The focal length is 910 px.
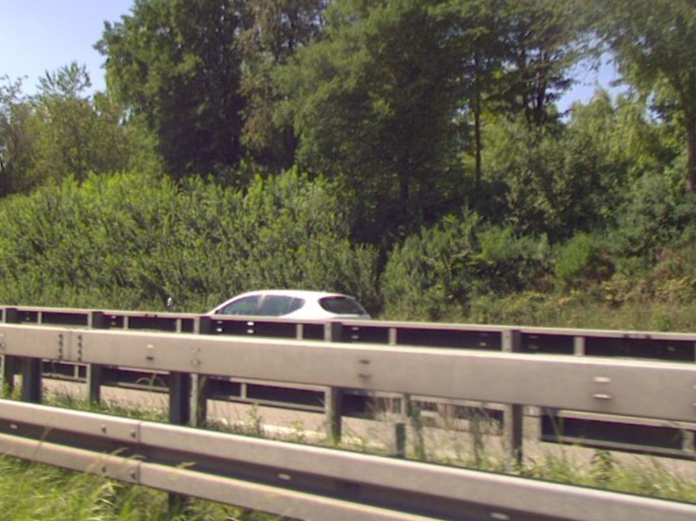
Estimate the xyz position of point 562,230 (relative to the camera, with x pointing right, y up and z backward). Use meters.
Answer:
(6.67, 0.91, -29.79)

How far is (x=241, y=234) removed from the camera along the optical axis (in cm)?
3513

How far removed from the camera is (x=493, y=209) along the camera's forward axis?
3170cm

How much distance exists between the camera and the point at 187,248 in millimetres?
36758

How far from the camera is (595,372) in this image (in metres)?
3.33

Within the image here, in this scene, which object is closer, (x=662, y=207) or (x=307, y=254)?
(x=662, y=207)

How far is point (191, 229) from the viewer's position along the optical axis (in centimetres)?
3615

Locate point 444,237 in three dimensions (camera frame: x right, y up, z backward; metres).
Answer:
(2.98, 0.71, -29.22)

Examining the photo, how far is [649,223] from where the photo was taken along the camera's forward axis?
92.5ft

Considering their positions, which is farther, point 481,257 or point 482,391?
point 481,257

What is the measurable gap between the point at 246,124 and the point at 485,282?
1415 cm

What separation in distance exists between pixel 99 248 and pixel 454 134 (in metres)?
15.5

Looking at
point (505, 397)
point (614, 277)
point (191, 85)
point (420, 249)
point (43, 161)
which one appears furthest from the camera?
point (43, 161)

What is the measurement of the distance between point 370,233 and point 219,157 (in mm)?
10825

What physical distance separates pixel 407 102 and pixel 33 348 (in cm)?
1548

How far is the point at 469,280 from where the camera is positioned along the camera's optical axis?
29603 mm

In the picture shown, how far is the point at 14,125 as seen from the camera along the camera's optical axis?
182ft

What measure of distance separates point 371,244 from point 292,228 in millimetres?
3005

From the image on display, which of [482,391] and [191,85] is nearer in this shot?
[482,391]

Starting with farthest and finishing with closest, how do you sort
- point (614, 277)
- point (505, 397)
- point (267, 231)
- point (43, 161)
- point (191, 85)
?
point (43, 161), point (191, 85), point (267, 231), point (614, 277), point (505, 397)

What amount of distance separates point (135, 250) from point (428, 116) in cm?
1325

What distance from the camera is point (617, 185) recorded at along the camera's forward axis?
30.2 metres

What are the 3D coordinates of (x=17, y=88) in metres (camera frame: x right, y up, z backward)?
(-23.80, 12.10, -63.31)
